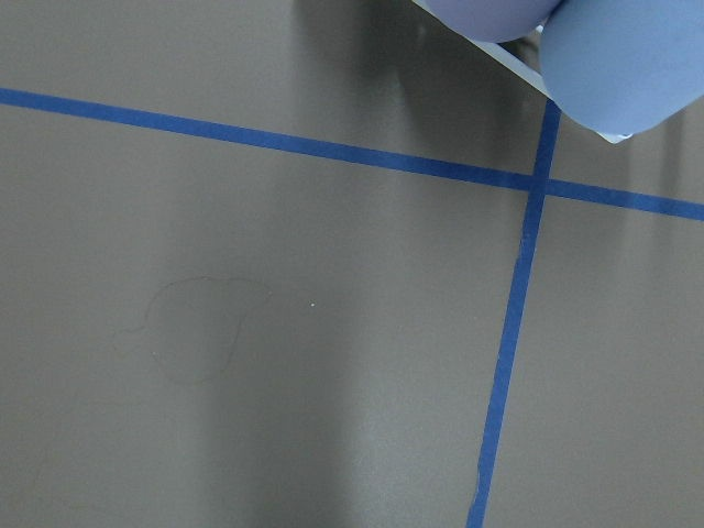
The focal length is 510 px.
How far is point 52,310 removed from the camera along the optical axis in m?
0.329

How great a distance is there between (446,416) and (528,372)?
0.059m

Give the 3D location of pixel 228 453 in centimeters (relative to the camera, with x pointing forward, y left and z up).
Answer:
(32.7, 8.0, -12.4)

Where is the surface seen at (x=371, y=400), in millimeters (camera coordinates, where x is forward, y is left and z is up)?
(322, -12, -88)

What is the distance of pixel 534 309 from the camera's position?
0.316 meters

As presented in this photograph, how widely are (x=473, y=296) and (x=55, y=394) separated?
0.912ft

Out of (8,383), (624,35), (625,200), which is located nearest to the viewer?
(624,35)

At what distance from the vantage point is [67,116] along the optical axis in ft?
1.069

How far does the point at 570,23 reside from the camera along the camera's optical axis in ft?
0.740

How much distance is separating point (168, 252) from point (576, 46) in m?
0.255

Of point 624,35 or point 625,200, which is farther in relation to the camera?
point 625,200

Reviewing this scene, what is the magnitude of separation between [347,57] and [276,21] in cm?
5.0

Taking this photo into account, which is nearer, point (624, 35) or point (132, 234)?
point (624, 35)

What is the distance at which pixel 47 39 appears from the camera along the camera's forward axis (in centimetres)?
32.5

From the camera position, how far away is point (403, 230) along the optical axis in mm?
318

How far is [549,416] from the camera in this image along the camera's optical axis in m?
0.318

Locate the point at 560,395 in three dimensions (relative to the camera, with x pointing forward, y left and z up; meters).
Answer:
(0.317, -0.130, -0.083)

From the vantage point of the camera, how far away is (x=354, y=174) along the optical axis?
31.9 centimetres

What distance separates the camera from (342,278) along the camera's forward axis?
0.321 meters

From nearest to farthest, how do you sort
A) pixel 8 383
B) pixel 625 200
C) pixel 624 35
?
pixel 624 35
pixel 625 200
pixel 8 383

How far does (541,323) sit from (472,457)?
9.5cm

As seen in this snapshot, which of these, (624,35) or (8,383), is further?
(8,383)

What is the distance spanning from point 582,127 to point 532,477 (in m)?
0.221
